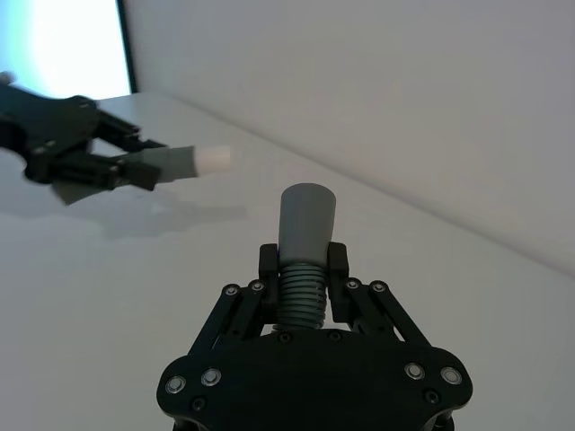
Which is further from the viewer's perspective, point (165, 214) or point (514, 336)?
point (165, 214)

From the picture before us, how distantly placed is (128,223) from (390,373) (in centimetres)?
33.9

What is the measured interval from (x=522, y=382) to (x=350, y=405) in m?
0.220

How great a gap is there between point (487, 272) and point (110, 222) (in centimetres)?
38.0

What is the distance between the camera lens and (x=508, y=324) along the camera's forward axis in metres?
0.279

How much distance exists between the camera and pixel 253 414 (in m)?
0.091

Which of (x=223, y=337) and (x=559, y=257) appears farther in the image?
(x=559, y=257)

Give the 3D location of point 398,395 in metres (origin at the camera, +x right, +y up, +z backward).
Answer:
(0.030, -0.049, -0.096)

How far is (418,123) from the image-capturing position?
1.271 ft

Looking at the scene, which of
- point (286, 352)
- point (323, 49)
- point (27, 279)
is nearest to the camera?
point (286, 352)

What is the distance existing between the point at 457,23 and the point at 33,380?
17.60 inches

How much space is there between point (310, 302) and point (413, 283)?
0.596ft

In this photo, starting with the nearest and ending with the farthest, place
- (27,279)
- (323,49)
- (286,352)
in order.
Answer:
(286,352), (27,279), (323,49)

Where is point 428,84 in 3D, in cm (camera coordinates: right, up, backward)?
(14.3, 13.5, -36.2)

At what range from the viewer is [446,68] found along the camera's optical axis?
34.3 centimetres

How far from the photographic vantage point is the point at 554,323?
28.0 centimetres

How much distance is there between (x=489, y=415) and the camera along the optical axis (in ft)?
0.738

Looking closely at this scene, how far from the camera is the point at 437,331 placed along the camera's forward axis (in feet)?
0.896

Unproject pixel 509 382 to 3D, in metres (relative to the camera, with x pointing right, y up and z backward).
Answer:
(0.153, -0.116, -0.243)

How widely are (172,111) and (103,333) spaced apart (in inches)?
18.87

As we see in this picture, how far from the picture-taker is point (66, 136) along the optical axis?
0.745 feet

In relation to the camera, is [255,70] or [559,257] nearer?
[559,257]

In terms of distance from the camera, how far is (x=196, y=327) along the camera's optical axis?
0.273 meters
